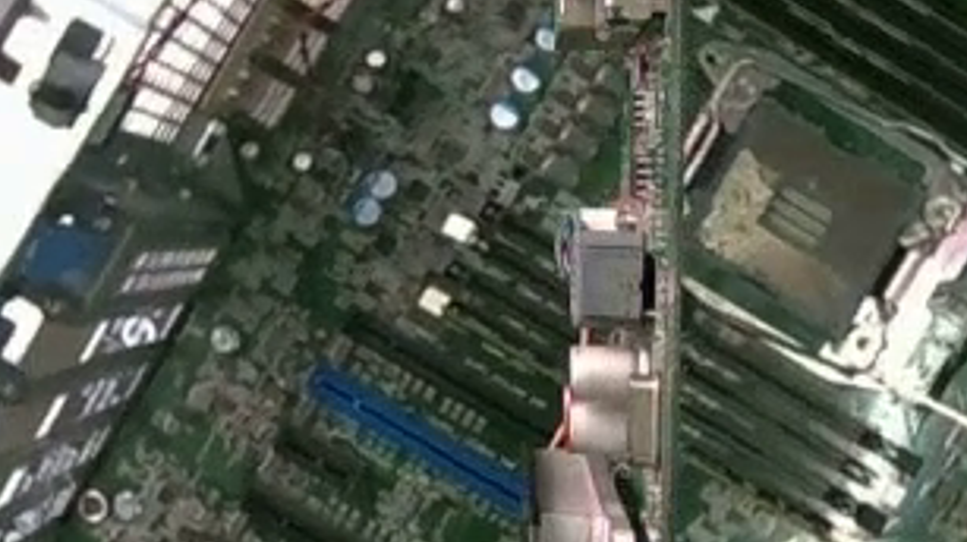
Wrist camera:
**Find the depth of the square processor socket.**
Approx. 37.4 centimetres.

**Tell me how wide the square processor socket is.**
Approx. 5.8 centimetres.

